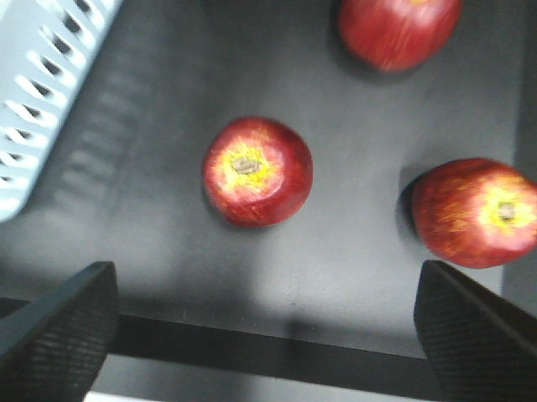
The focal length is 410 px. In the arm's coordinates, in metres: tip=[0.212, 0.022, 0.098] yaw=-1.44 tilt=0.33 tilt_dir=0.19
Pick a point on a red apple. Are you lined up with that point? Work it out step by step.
Red apple: at (258, 165)
Going straight down, the gripper lands at: (272, 227)
Error right in the image ≈ -0.010 m
Error up in the image ≈ 0.040 m
Image right, in the arm's axes = (cos(yaw), sin(yaw)) = (cos(-1.44), sin(-1.44)) = (0.130, -0.991)
Image up, in the arm's axes = (-sin(yaw), cos(yaw)) = (0.991, 0.130)
Move = error right × image right + error up × image up = -0.010 × (0.130, -0.991) + 0.040 × (0.991, 0.130) = (0.038, 0.015) m
New position = tip + move = (0.212, 0.022) + (0.038, 0.015) = (0.250, 0.037) m
Distance to move = √(0.038² + 0.015²) = 0.041 m
Lined up (within 0.02 m)? 0.041 ≥ 0.02, so no
